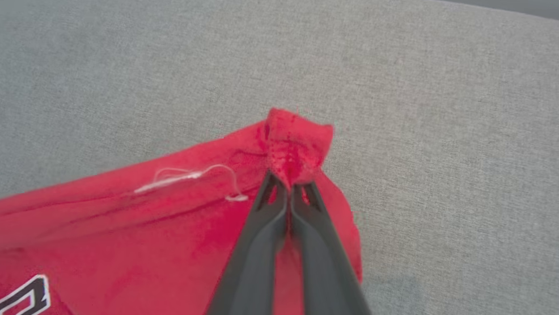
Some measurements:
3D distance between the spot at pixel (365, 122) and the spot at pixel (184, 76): 17 centimeters
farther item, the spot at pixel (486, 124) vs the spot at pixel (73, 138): The spot at pixel (73, 138)
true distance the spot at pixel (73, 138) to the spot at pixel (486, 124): 37 centimeters
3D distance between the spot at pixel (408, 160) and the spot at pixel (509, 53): 14 centimeters
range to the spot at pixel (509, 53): 24 centimeters
